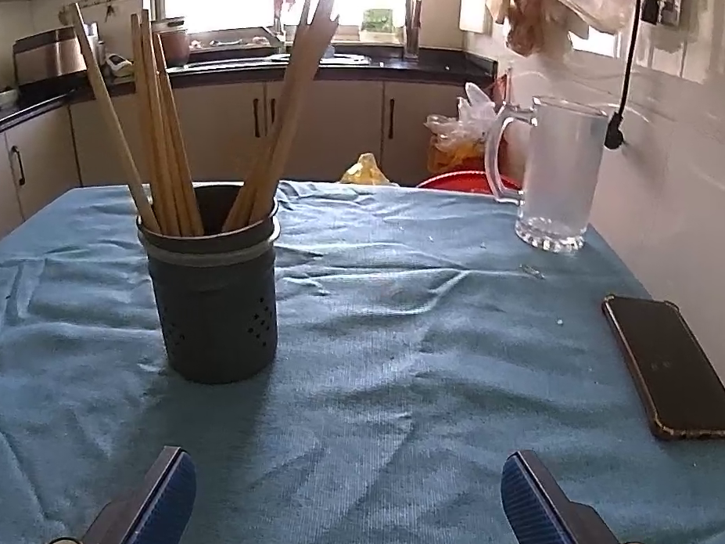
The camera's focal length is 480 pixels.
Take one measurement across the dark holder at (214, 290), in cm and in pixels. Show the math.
Physical size ≈ 7.0 cm
Edge pixels: (153, 288), (274, 278)
Size in pixels = √((274 − 153)² + (288 − 278)²) = 121 px
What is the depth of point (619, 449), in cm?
24.8
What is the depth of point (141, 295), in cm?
36.8
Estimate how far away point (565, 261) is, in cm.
44.1
